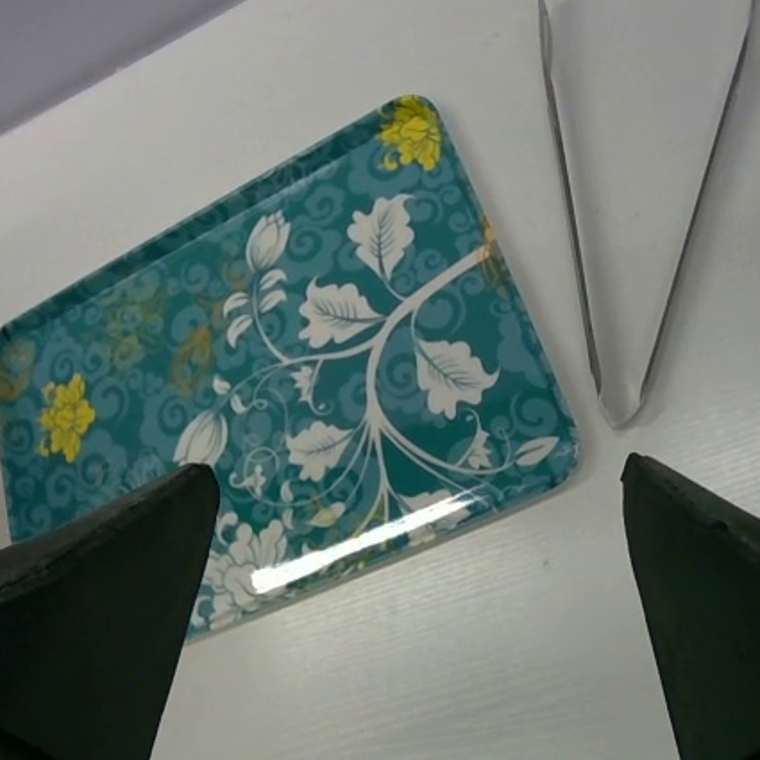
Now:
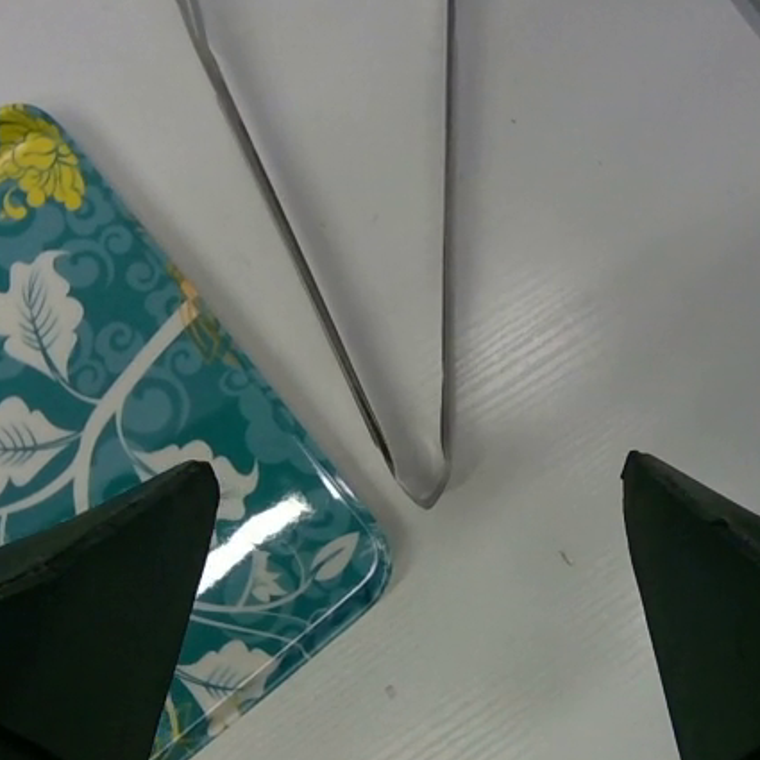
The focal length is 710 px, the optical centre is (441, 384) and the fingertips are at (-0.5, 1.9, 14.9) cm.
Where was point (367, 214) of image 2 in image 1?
[632, 210]
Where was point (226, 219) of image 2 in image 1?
[528, 194]
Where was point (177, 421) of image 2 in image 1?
[453, 325]
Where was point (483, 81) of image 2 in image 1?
[750, 129]
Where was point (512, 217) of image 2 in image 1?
[746, 231]
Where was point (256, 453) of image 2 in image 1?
[501, 361]
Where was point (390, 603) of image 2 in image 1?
[571, 495]
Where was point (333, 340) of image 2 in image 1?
[581, 292]
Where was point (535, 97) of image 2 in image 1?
out of view
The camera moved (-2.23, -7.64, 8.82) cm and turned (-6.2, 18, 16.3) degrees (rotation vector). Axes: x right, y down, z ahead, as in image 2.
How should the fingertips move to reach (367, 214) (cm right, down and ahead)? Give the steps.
Match in image 1: (632, 210)
Lens distortion: small
With the camera's turn undone = (632, 210) rotated by (6.2, -18, -16.3) degrees = (342, 115)
Disparity in y = 115 - 214 = -99 px
Pixels from centre = 115 - 384 = -269 px
Depth = (focal length · move down - pixels from centre · move ahead) / disparity = (710 · (-7.64) - (-269) · 8.82) / (-99) = (-5424.4 - (-2372.58)) / (-99) = -3051.82 / (-99) = 30.8 cm
Right of the camera = (x - centre x) · depth / focal length = (367 - 441) · 30.8 / 710 = -3.2 cm
Down from the camera = (y - centre y) · depth / focal length = (214 - 384) · 30.8 / 710 = -7.4 cm
From the fingertips = (right, down, depth) - fingertips = (-3.2, -7.4, 30.8) - (-0.5, 1.9, 14.9) = (-2.7, -9.3, 15.9) cm
If I closed now, would that point be between the fingertips? no
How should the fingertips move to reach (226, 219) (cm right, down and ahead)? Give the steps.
Match in image 1: (528, 194)
Lens distortion: small
With the camera's turn undone = (528, 194) rotated by (6.2, -18, -16.3) degrees = (232, 118)
Disparity in y = 118 - 219 = -101 px
Pixels from centre = 118 - 384 = -266 px
Depth = (focal length · move down - pixels from centre · move ahead) / disparity = (710 · (-7.64) - (-266) · 8.82) / (-101) = (-5424.4 - (-2346.12)) / (-101) = -3078.28 / (-101) = 30.5 cm
Right of the camera = (x - centre x) · depth / focal length = (226 - 441) · 30.5 / 710 = -9.2 cm
Down from the camera = (y - centre y) · depth / focal length = (219 - 384) · 30.5 / 710 = -7.1 cm
From the fingertips = (right, down, depth) - fingertips = (-9.2, -7.1, 30.5) - (-0.5, 1.9, 14.9) = (-8.7, -9.0, 15.6) cm
If I closed now, would that point be between the fingertips? no
